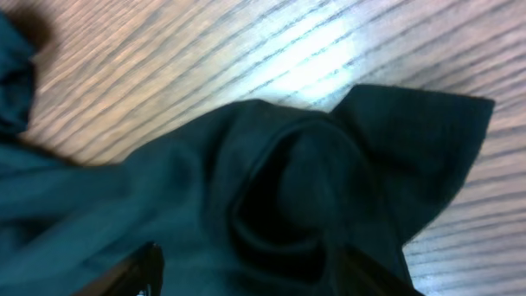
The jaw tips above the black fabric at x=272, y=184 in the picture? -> no
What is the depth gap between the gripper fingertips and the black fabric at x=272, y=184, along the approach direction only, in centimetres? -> 6.1 centimetres
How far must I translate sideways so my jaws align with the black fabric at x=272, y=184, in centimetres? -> 1.4 centimetres to the right
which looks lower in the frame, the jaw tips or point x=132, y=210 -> the jaw tips
